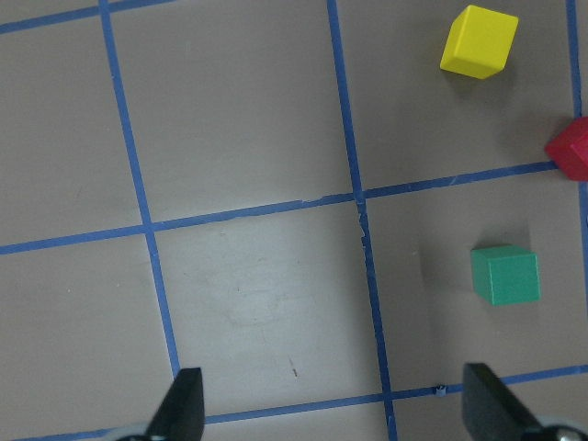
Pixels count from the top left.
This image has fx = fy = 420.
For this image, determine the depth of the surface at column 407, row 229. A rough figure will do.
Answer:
480 mm.
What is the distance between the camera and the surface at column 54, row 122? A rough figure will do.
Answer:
484 mm.
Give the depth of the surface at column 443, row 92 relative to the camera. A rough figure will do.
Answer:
463 mm.
